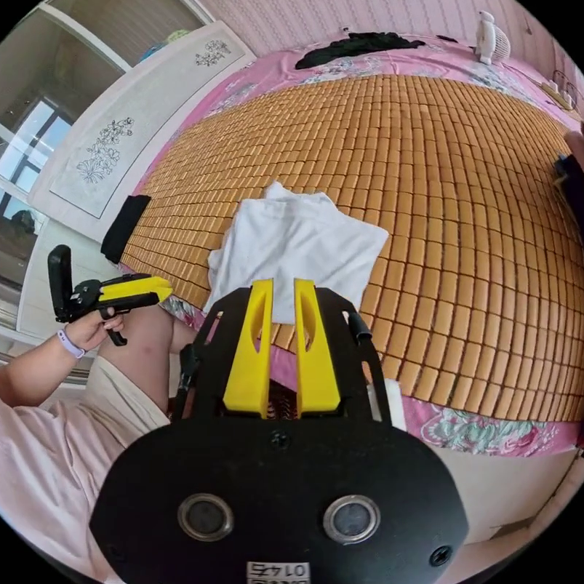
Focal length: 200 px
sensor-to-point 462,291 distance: 9.6 inches
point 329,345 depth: 3.1 inches
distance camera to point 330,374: 2.7 inches
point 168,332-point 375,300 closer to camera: point 375,300
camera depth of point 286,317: 13.0 inches
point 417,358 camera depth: 9.8 inches
